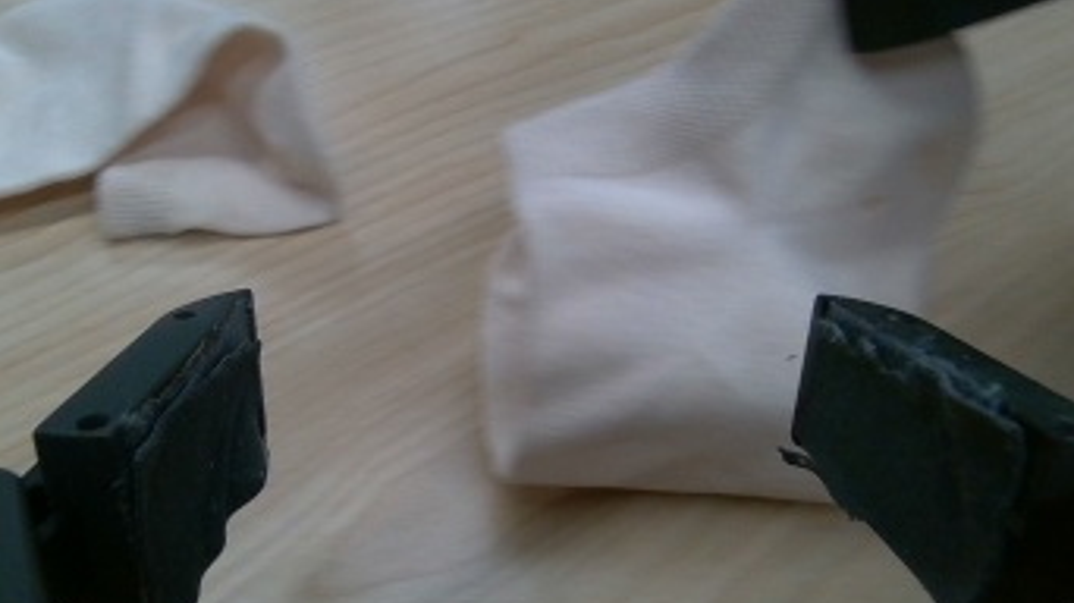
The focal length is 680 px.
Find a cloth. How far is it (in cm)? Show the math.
Position in the image: (733, 186)
Edges: (512, 194), (926, 244)
Apparent size = sqrt((926 - 512)^2 + (244 - 194)^2) = 417 px
True size ≈ 6.8 cm
Depth = focal length * true size / apparent size = 680 * 6.8 / 417 = 11.1 cm
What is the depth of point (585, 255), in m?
0.10
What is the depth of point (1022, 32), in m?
0.27
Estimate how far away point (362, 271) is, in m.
0.17
